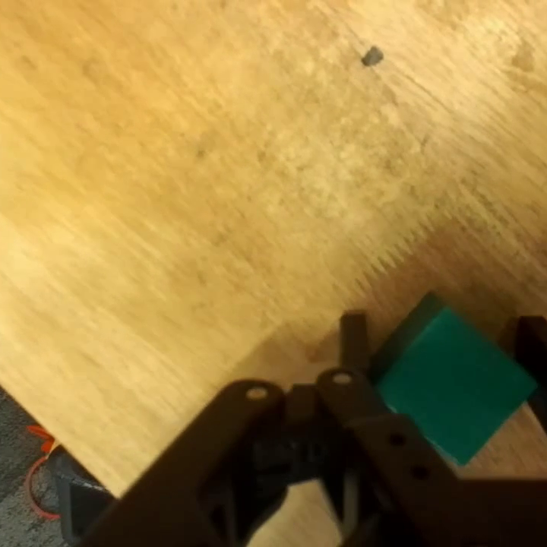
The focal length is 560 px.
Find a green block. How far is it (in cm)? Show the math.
Position in the image: (454, 382)
Opposite edges: (393, 333), (500, 425)
Size in the image = sqrt((500 - 393)**2 + (425 - 333)**2) = 141 px
Physical size ~ 3.9 cm
Distance = focal length * physical size / size in the image = 560 * 3.9 / 141 = 15.5 cm
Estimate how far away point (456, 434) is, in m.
0.16
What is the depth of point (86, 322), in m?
0.17
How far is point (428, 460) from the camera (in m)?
0.09
